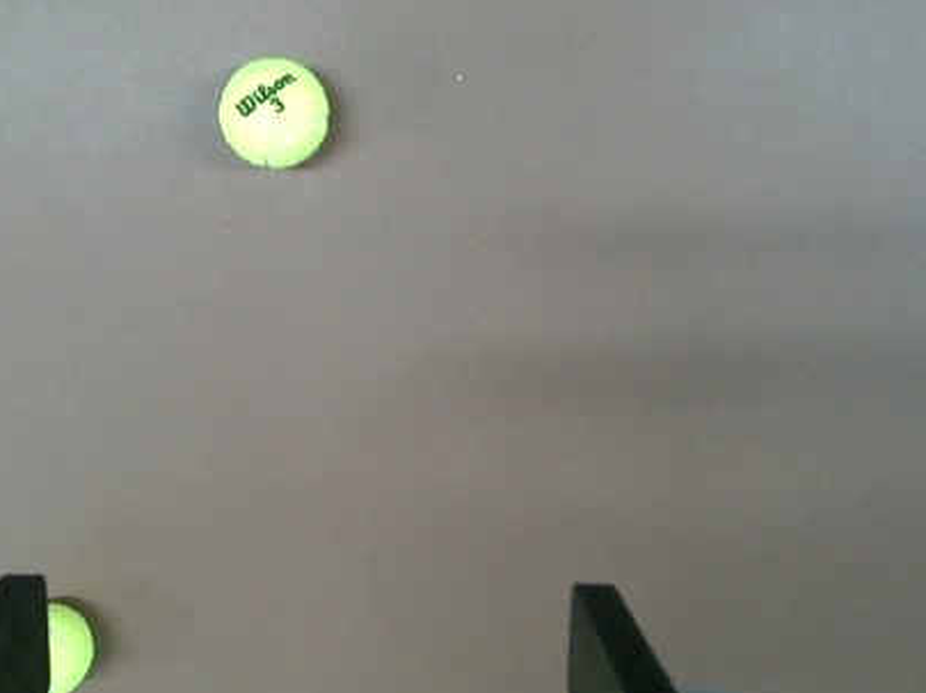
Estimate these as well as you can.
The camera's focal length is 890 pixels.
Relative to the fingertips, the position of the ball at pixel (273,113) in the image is higher.
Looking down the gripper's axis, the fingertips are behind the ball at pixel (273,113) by 0.387 meters.
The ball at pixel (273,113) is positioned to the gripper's left.
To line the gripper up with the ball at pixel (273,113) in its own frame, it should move 0.047 meters to the left and 0.141 meters up.
